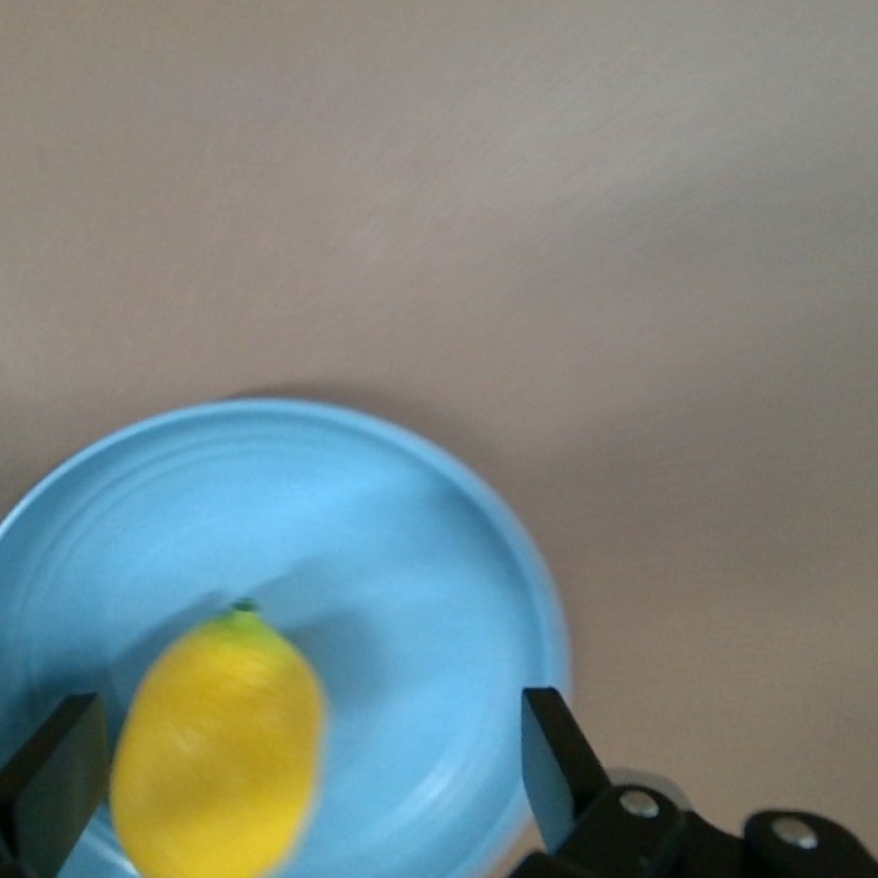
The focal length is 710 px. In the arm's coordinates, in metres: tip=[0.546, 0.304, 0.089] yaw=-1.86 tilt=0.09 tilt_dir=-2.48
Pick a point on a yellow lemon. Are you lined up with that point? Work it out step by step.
Yellow lemon: at (218, 741)
Spot straight below the gripper: (312, 584)
Gap right in the image ≈ -0.028 m
Gap up in the image ≈ -0.030 m
Image right, in the arm's axes = (cos(yaw), sin(yaw)) = (cos(-1.86), sin(-1.86)) = (-0.285, -0.958)
Image up, in the arm's axes = (-sin(yaw), cos(yaw)) = (0.958, -0.285)
Move = gap right · image right + gap up · image up = -0.028 · (-0.285, -0.958) + (-0.030) · (0.958, -0.285) = (-0.021, 0.035) m
New position = tip + move = (0.546, 0.304) + (-0.021, 0.035) = (0.525, 0.339) m
Length of the move = √((-0.021)² + 0.035²) = 0.041 m
Lined up (within 0.02 m)? 0.041 ≥ 0.02, so no
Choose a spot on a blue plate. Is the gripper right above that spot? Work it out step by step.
Blue plate: at (375, 529)
Spot straight below the gripper: (312, 584)
Gap right in the image ≈ 0.021 m
Gap up in the image ≈ 0.019 m
Image right, in the arm's axes = (cos(yaw), sin(yaw)) = (cos(-1.86), sin(-1.86)) = (-0.285, -0.958)
Image up, in the arm's axes = (-sin(yaw), cos(yaw)) = (0.958, -0.285)
Move = gap right · image right + gap up · image up = 0.021 · (-0.285, -0.958) + 0.019 · (0.958, -0.285) = (0.012, -0.026) m
New position = tip + move = (0.546, 0.304) + (0.012, -0.026) = (0.558, 0.278) m
Length of the move = √(0.012² + (-0.026)²) = 0.029 m
Lined up (within 0.02 m)? 0.029 ≥ 0.02, so no
